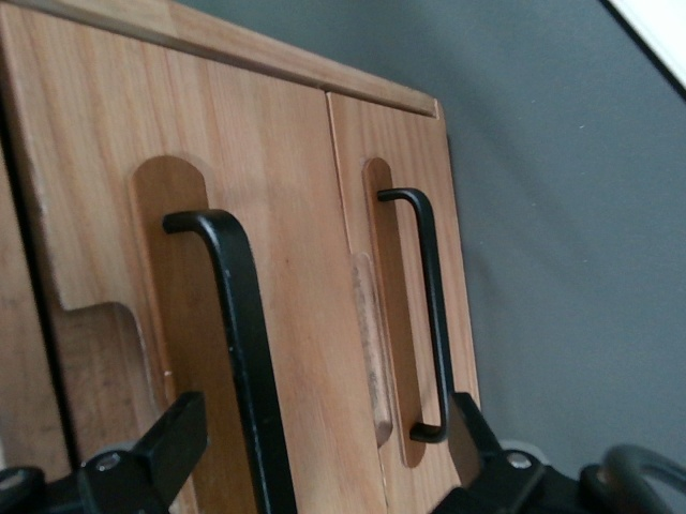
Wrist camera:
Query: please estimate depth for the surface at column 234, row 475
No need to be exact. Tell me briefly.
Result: The distance between the lens and the surface at column 234, row 475 is 0.16m.
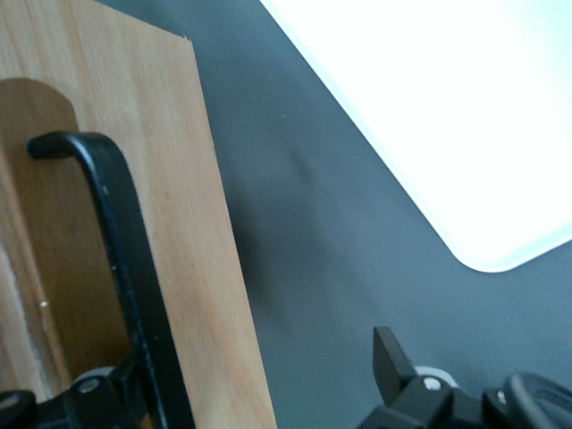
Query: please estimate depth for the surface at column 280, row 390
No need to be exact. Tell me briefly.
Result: The distance between the lens and the surface at column 280, row 390 is 0.44m.
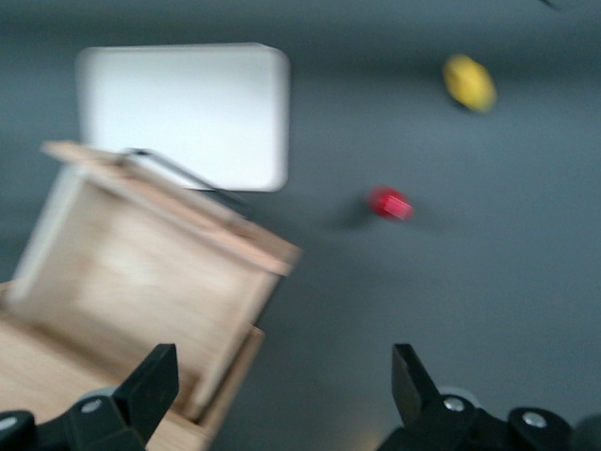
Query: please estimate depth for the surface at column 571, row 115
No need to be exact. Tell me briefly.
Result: The distance between the lens and the surface at column 571, row 115 is 0.62m.
